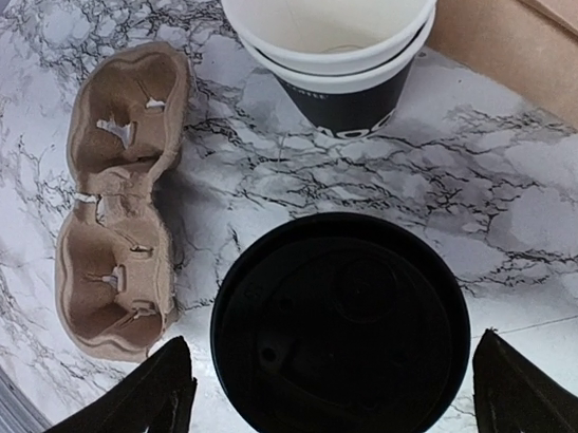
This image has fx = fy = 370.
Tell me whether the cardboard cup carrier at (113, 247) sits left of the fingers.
Yes.
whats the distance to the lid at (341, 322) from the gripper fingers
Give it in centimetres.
1.2 centimetres.
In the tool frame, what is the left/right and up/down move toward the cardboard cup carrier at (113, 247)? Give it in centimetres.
16.3 centimetres left; 6.5 centimetres down.
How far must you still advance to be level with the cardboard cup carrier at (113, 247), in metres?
0.131 metres.
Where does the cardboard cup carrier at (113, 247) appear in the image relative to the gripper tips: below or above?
Above.
